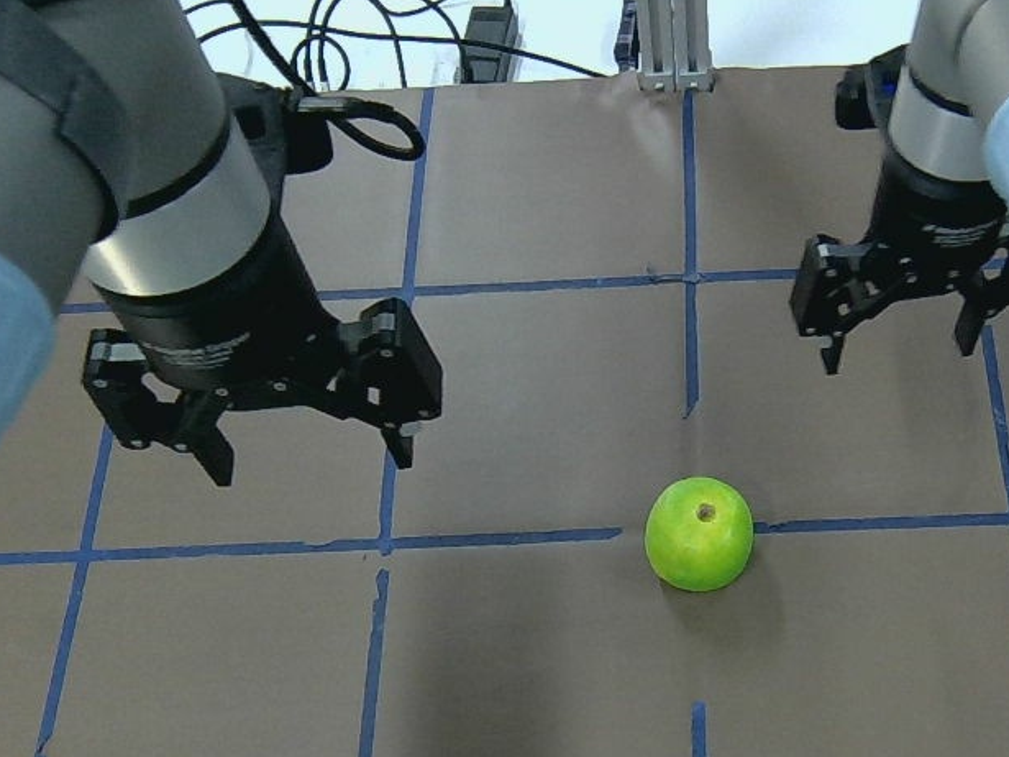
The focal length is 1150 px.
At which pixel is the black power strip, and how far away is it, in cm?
(488, 23), 120.6 cm
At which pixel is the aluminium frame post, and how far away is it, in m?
(671, 10), 0.987 m
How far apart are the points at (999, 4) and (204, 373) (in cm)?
35.7
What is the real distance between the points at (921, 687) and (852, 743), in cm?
6.7
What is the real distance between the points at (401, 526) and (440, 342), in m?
0.174
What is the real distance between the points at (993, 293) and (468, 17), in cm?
77.1
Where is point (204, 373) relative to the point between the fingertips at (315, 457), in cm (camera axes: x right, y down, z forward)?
-0.5, -2.3, -12.8
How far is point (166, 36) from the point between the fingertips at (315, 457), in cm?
26.0
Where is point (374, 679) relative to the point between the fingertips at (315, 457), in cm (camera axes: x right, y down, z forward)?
-3.7, 14.3, 26.1
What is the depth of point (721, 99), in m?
1.055
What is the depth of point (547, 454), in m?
0.917
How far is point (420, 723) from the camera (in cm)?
83.1
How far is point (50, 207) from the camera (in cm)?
30.4
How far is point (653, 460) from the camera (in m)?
0.912
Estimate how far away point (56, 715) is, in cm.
85.4
